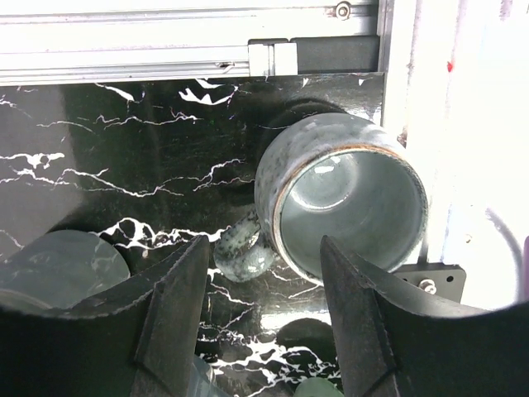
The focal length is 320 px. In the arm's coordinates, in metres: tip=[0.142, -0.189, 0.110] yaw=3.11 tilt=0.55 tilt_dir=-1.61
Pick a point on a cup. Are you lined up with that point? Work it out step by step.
Cup: pixel (335, 177)
Going straight down, the gripper lands at: (264, 225)
Offset right in the picture ≈ 0.054 m
Offset up in the picture ≈ 0.006 m
Picture right, in the arm's axes = (cos(yaw), sin(yaw)) = (cos(3.11), sin(3.11)) = (-1.000, 0.032)
Picture up, in the arm's axes = (-sin(yaw), cos(yaw)) = (-0.032, -1.000)
Move = offset right × picture right + offset up × picture up = 0.054 × (-1.000, 0.032) + 0.006 × (-0.032, -1.000) = (-0.054, -0.004) m
Goal = tip + move = (0.142, -0.189) + (-0.054, -0.004) = (0.088, -0.193) m
Distance to move = √((-0.054)² + (-0.004)²) = 0.054 m
Lined up (within 0.02 m)? 0.054 ≥ 0.02, so no
